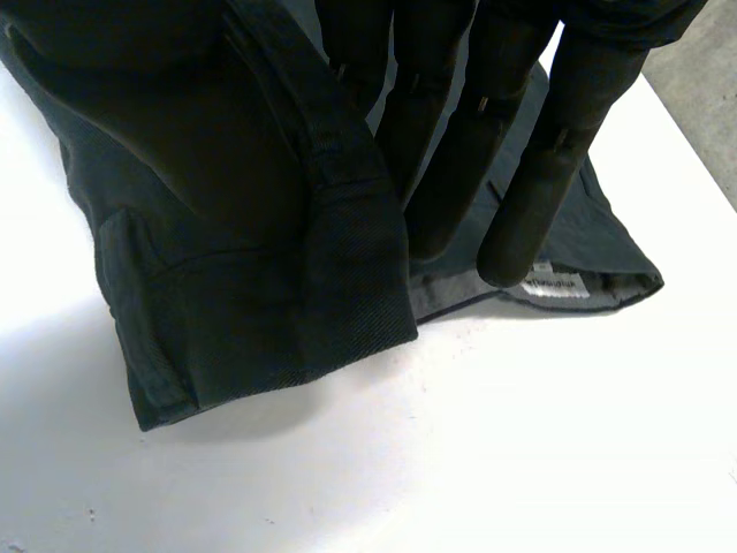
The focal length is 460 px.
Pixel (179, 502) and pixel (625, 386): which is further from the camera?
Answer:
Pixel (625, 386).
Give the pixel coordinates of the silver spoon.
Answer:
Not in frame.
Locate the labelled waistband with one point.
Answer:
(554, 287)
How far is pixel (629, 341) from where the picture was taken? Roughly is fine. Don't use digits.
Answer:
Twelve inches.
